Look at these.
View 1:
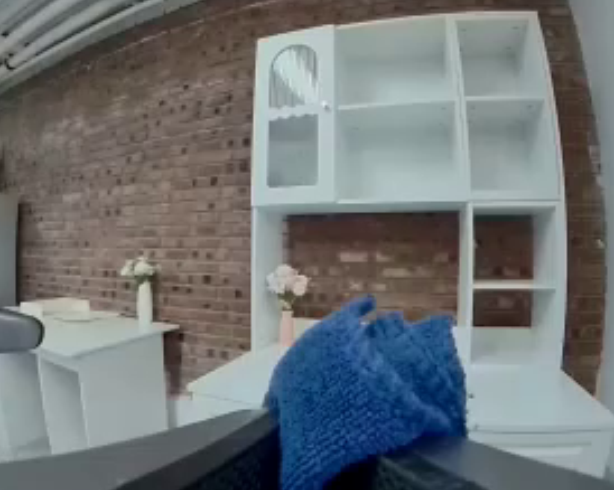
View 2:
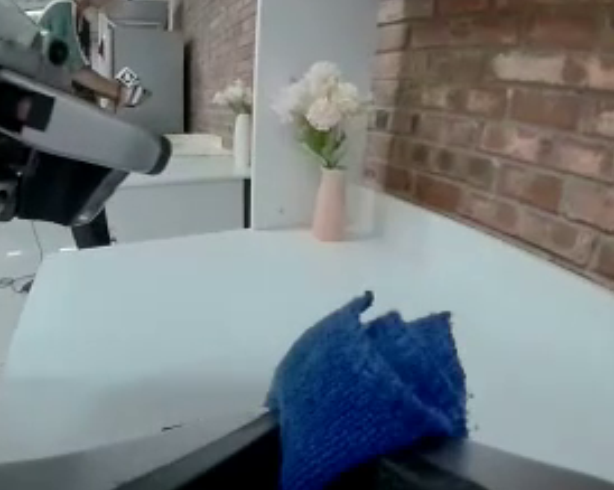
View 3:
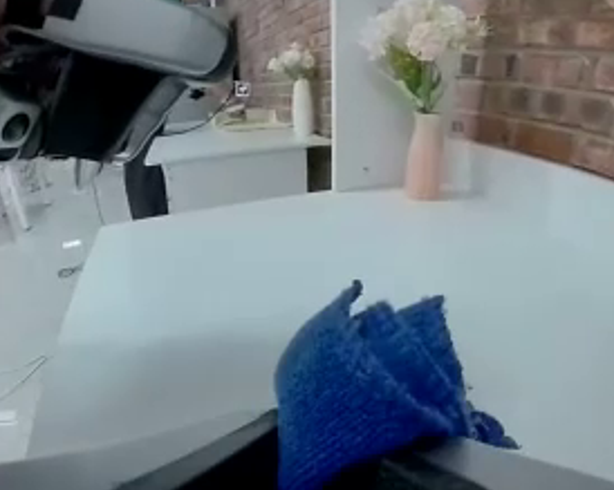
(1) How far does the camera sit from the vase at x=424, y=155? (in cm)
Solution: Roughly 49.3 cm.
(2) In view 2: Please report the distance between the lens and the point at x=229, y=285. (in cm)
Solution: Roughly 45.3 cm.
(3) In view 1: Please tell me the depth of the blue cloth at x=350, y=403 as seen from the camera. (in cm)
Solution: Roughly 7.9 cm.
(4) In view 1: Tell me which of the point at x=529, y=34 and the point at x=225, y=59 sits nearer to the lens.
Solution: The point at x=529, y=34.
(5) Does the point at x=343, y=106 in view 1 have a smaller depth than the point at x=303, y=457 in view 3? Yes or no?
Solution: No.
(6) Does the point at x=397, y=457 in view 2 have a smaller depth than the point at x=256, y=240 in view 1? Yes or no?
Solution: Yes.
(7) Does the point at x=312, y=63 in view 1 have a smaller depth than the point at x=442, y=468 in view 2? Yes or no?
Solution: No.
